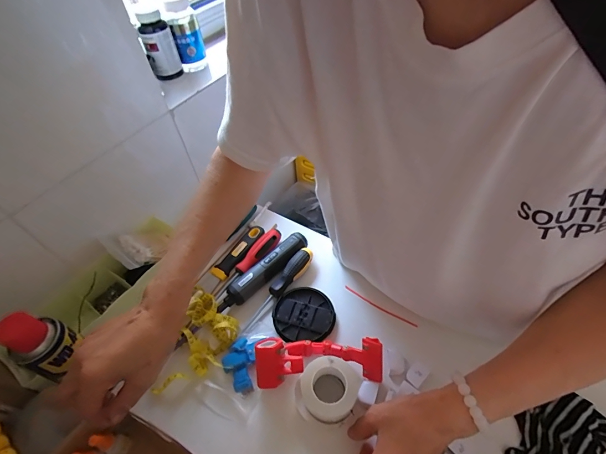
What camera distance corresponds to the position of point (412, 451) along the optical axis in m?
0.31

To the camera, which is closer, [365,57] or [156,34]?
[365,57]

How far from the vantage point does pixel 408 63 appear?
194 mm

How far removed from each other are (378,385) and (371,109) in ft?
1.12

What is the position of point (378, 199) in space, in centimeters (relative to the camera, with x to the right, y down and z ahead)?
(6.9, -2.5, 29.9)

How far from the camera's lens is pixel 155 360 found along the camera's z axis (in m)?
0.31

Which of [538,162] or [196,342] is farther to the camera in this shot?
[196,342]

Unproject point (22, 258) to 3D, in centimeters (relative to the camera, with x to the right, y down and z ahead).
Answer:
(-35.5, 4.0, 41.1)

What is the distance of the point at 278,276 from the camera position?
526 mm

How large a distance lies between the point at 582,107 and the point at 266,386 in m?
0.41

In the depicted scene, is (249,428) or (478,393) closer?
(478,393)

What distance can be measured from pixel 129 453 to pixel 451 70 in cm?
49.5

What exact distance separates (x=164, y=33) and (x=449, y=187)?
0.53 metres

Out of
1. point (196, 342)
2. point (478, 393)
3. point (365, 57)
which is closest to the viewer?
point (365, 57)

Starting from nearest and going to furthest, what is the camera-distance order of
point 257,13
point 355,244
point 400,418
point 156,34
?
point 257,13, point 400,418, point 355,244, point 156,34

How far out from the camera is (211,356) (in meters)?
0.45

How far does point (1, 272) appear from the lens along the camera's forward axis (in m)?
0.40

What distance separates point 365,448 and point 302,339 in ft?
0.48

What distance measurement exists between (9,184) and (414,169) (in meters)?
0.44

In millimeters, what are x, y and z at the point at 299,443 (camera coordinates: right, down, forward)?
(-4, 261, 391)

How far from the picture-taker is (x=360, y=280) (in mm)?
517

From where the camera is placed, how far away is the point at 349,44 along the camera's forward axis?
0.22m

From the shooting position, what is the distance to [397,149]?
24.6cm
